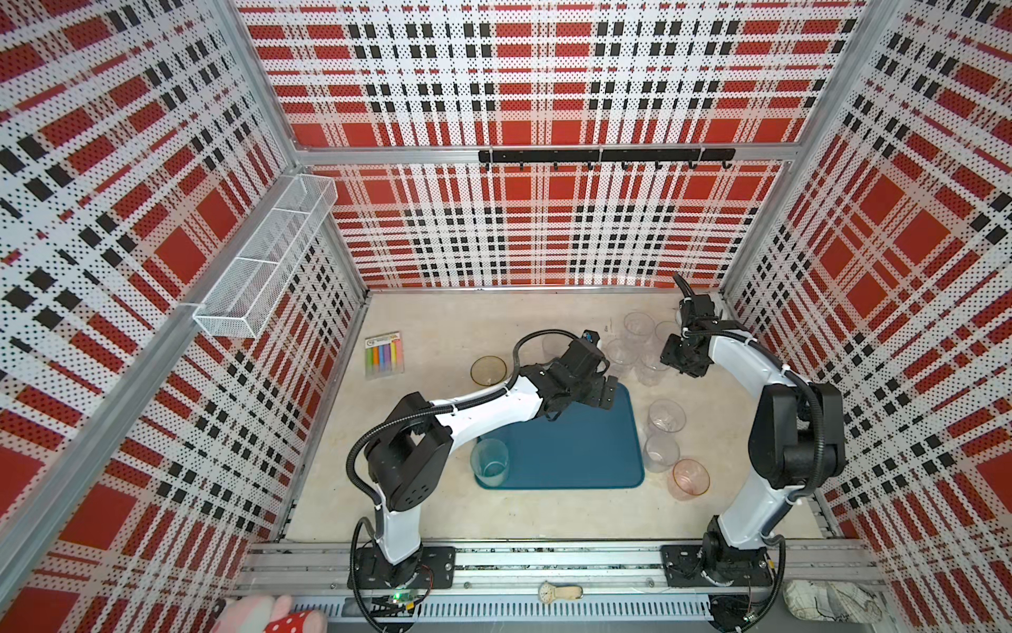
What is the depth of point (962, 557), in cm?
60.1
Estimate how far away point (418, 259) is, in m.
1.203
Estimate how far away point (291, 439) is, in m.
0.914
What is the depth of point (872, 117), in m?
0.748
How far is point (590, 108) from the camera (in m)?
0.848
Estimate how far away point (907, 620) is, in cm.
69.2
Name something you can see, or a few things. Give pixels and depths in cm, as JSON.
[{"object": "crumpled white cloth", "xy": [812, 601], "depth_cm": 68.3}, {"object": "black hook rail", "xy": [491, 159], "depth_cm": 90.0}, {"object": "white wire mesh basket", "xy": [239, 302], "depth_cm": 69.3}, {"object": "clear glass", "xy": [638, 325], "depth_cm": 110.8}, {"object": "beige small figure", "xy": [548, 592], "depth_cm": 70.8}]
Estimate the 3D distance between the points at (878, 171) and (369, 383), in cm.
119.4
